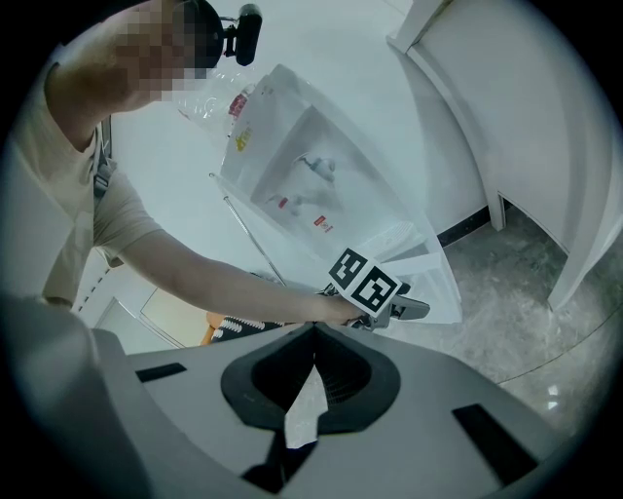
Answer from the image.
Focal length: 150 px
The range from the camera to the dispenser seen at (320,185) is 30 cm.
The range from the camera to pixel (392,229) is 31 cm.
The range from the camera to pixel (336,238) is 38 cm.
The range from the camera to pixel (313,212) is 35 cm.
The range from the camera to pixel (323,190) is 31 cm.
The range from the camera to pixel (428,133) is 33 cm.
